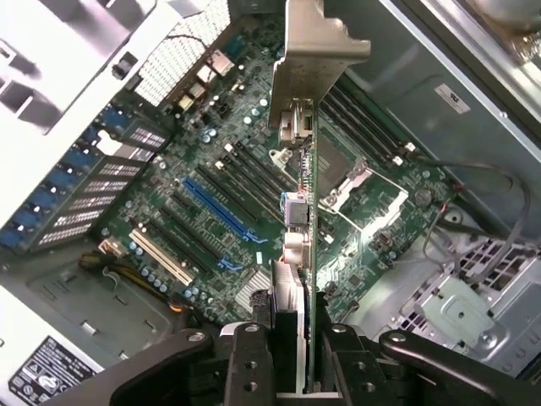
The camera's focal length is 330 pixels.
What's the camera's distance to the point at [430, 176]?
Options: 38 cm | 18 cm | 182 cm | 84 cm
38 cm
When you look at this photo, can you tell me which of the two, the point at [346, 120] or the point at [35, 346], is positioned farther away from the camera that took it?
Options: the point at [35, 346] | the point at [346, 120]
the point at [346, 120]
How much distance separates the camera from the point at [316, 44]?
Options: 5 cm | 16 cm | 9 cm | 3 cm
9 cm
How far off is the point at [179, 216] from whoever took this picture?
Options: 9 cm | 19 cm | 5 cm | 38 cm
38 cm
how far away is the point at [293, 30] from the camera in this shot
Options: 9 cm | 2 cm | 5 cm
9 cm
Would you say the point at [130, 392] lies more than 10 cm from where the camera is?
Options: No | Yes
No
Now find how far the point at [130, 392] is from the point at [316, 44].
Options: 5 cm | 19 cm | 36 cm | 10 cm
10 cm
